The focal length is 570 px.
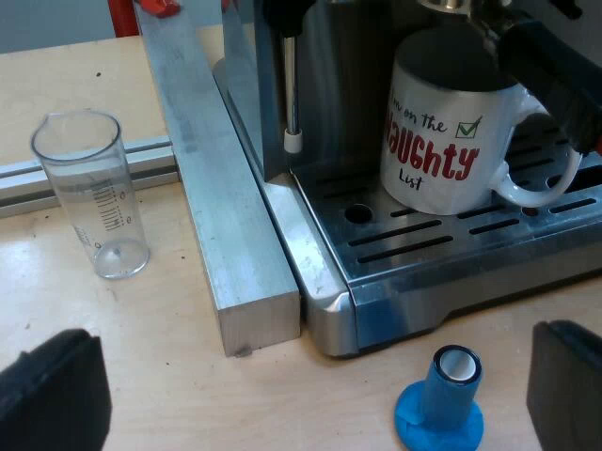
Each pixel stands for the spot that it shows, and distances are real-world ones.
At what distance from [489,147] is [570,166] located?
50 millimetres

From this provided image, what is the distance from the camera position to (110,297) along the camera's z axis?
1.333 feet

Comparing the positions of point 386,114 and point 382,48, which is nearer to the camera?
point 382,48

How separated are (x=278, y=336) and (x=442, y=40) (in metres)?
0.213

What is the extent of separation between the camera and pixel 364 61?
36.6 centimetres

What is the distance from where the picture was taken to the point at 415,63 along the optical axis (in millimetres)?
336

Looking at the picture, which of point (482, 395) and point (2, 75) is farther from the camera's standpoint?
point (2, 75)

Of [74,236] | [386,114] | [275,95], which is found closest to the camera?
[275,95]

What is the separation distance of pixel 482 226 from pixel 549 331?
0.272m

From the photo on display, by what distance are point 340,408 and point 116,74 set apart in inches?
17.31

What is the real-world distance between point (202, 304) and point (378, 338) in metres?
0.127

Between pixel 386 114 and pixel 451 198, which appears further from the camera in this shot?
pixel 386 114

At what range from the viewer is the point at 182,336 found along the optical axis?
383 millimetres

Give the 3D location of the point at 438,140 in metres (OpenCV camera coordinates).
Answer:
(0.077, -0.059, 0.338)

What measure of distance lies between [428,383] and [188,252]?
0.216 m

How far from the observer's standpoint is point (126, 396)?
35.4cm

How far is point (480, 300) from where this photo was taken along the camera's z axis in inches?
14.69

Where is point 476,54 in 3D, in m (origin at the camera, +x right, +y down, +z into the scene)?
(0.100, -0.111, 0.344)

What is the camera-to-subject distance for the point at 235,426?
1.118 feet

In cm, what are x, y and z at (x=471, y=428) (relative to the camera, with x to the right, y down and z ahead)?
(9.2, 10.7, 32.3)

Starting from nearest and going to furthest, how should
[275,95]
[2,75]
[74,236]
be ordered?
[275,95] → [74,236] → [2,75]

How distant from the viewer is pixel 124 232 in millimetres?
389

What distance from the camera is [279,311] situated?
354 millimetres
